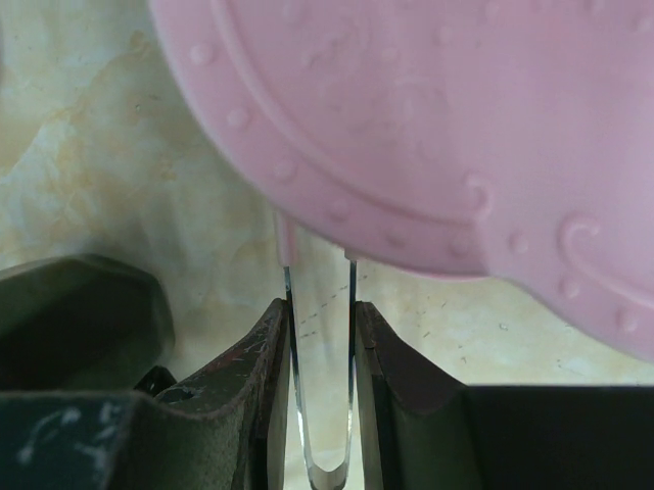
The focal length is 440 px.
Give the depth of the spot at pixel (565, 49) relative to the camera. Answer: 6.8 cm
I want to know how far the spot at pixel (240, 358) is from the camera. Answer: 9.4 cm
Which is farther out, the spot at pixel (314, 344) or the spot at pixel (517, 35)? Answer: the spot at pixel (314, 344)
